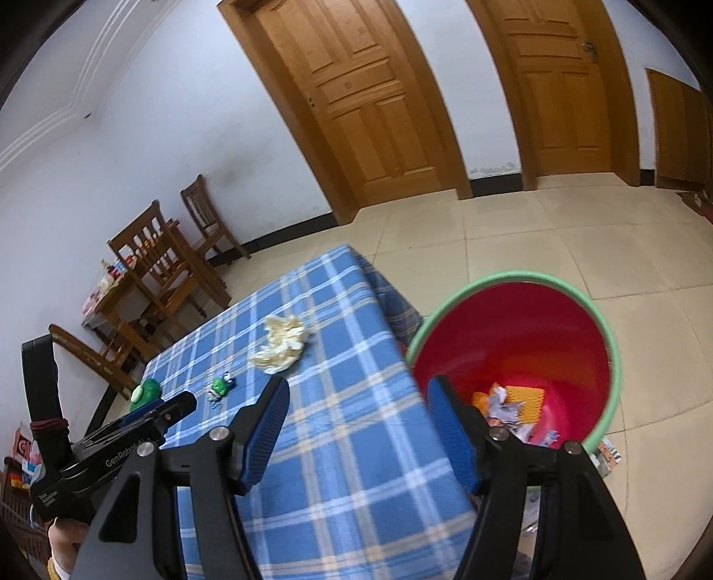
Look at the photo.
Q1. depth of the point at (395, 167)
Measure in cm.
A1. Approx. 175.7 cm.

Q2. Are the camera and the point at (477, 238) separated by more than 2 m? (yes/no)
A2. No.

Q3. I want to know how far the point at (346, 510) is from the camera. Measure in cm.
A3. Approx. 17.3 cm.

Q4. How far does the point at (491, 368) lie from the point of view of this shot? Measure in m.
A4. Approx. 0.410 m.

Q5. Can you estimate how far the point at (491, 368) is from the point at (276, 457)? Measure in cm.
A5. Approx. 35.3 cm.

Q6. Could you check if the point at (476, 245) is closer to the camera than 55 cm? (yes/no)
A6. No.

